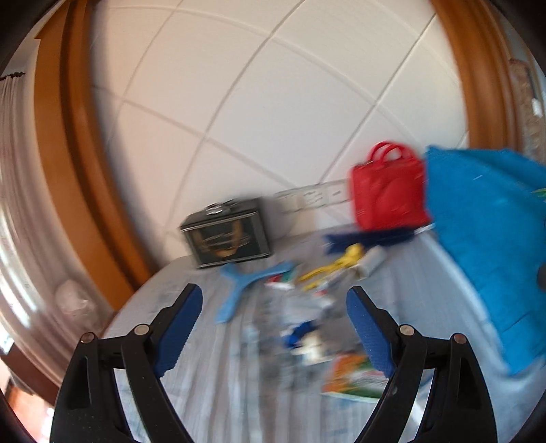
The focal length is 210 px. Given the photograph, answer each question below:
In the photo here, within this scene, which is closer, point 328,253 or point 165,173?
point 328,253

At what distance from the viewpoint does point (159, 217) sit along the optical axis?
2.490 feet

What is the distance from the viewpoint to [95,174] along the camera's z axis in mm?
553

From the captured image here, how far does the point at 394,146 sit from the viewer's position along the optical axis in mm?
509

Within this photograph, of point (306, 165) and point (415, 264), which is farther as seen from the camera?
point (306, 165)

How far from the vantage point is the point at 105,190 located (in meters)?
0.59

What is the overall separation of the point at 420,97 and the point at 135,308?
128.2cm

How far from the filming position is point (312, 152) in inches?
25.36

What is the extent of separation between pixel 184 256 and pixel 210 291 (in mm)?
306

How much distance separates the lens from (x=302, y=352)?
34.9 centimetres

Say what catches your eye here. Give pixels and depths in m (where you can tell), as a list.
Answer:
- light-blue plastic hanger [239, 280]
- dark box [226, 235]: 0.652 m
- cloth-covered desk [211, 375]: 0.351 m
- glossy red handbag [388, 194]: 0.538 m

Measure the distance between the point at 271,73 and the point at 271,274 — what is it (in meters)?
0.62

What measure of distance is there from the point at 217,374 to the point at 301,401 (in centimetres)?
18.3

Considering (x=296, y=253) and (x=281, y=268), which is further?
(x=296, y=253)

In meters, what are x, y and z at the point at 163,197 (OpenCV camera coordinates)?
(-0.413, -0.123, 0.721)

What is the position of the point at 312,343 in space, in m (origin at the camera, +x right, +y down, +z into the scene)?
(0.074, 0.207, 0.339)

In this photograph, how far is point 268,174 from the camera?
683mm

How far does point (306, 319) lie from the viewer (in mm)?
439
